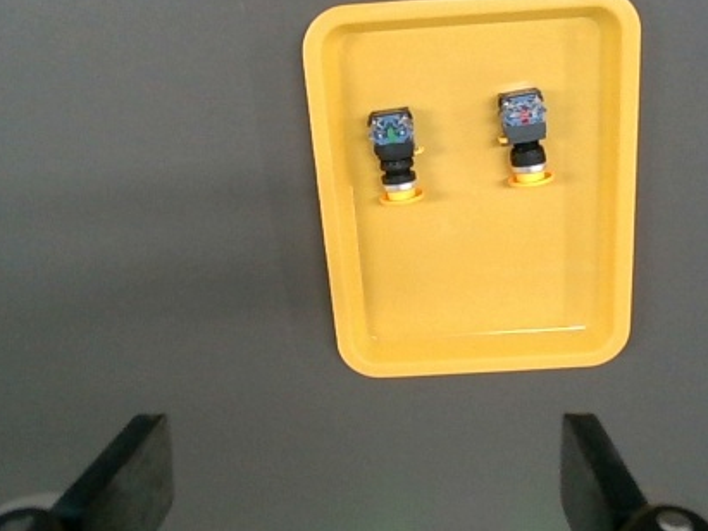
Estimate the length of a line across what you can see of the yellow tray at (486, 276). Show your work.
Real size: about 26.5 cm
Opposite edges: (319, 194), (634, 174)
Apparent size = sqrt((634 - 319)^2 + (194 - 174)^2) = 316 px
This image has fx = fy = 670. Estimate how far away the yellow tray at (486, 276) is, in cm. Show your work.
Depth = focal length * real size / apparent size = 670 * 26.5 / 316 = 56.2 cm
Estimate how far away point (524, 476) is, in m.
0.688
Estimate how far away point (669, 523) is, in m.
0.105
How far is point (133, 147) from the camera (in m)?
0.590
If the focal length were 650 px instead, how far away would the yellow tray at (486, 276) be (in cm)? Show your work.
Depth = focal length * real size / apparent size = 650 * 26.5 / 316 = 54.5 cm
